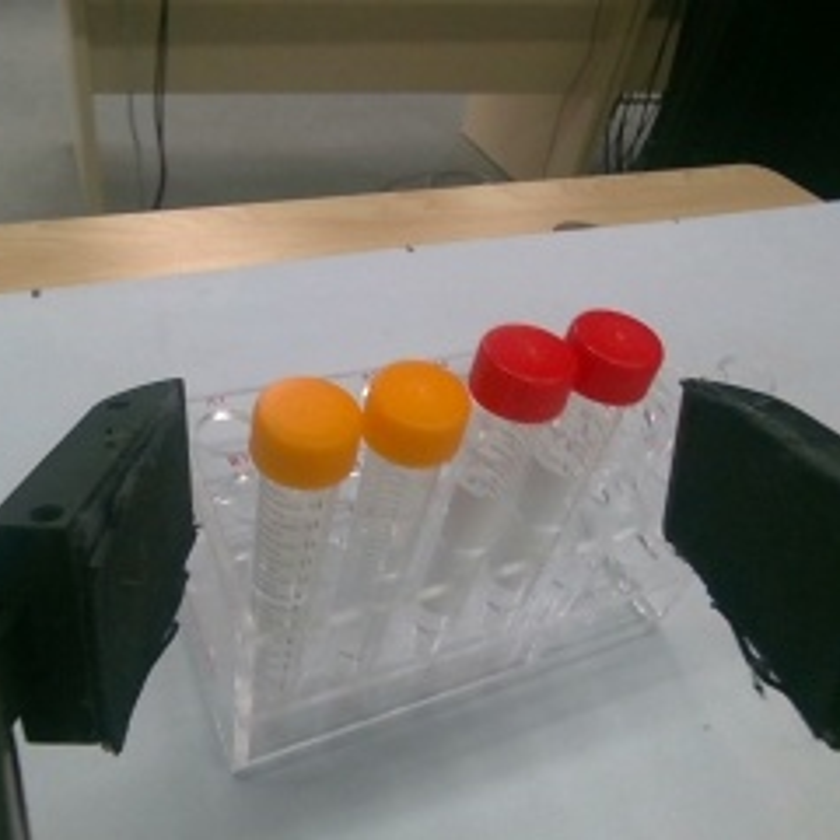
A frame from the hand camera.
Relative to the orange cap at (x=306, y=421), is the red-capped graduated tube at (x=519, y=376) on the left or the right in the image? Return JSON.
Answer:
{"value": "right"}
Would the orange cap at (x=306, y=421) turn out narrow enough for fingers spreading to 0.8 centimetres? Return JSON.
Answer:
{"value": false}
